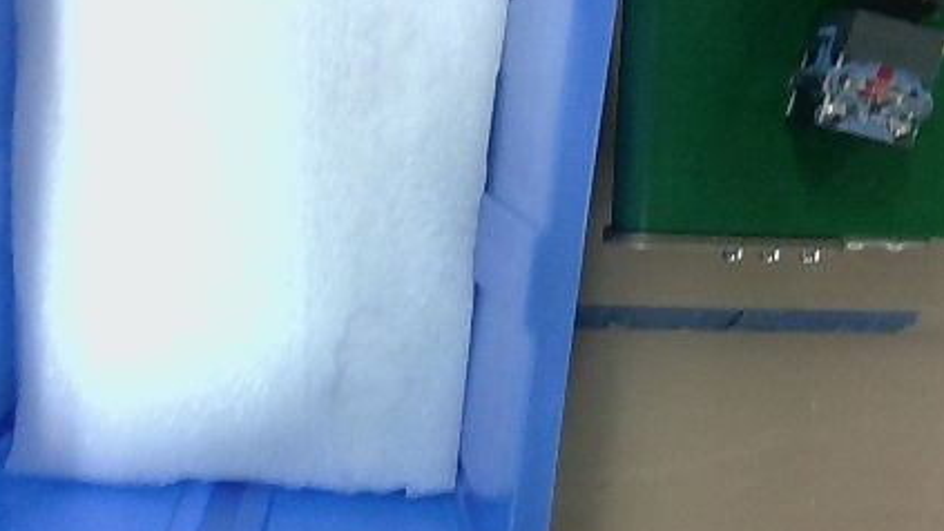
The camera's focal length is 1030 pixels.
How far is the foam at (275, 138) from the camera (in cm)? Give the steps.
Real span ≈ 16.2 cm
Opposite edges: (16, 112), (485, 159)
Span in the image = √((485 − 16)² + (159 − 112)²) = 471 px
Depth = focal length × real span ÷ span in the image = 1030 × 16.2 ÷ 471 = 35.4 cm
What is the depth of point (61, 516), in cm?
35.6
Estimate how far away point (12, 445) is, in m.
0.39
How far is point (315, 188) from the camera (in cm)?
36.7
